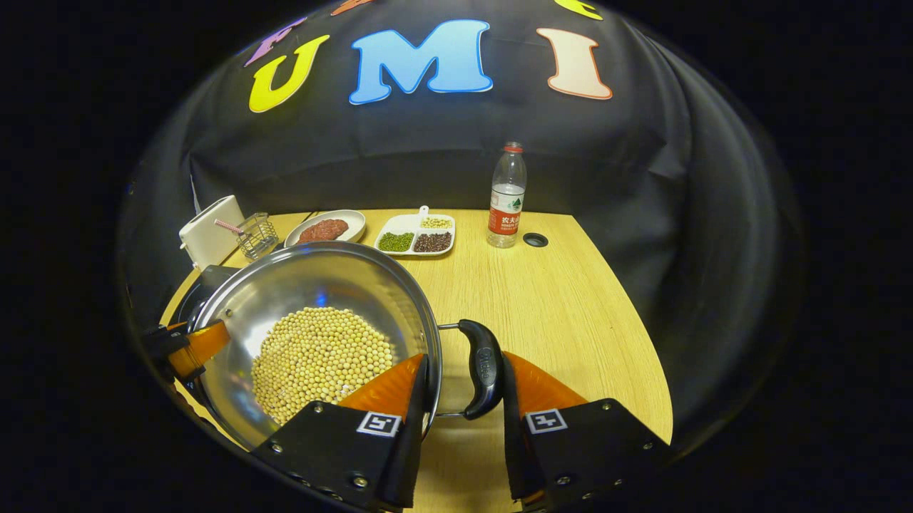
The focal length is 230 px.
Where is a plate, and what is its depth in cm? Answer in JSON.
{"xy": [404, 223], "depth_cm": 50.1}
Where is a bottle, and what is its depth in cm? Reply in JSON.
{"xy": [508, 180], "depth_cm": 36.5}
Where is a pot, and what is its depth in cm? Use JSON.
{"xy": [331, 273], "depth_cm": 22.5}
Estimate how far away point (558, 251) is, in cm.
44.3
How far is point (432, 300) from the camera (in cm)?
34.0
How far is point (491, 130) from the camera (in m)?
0.44
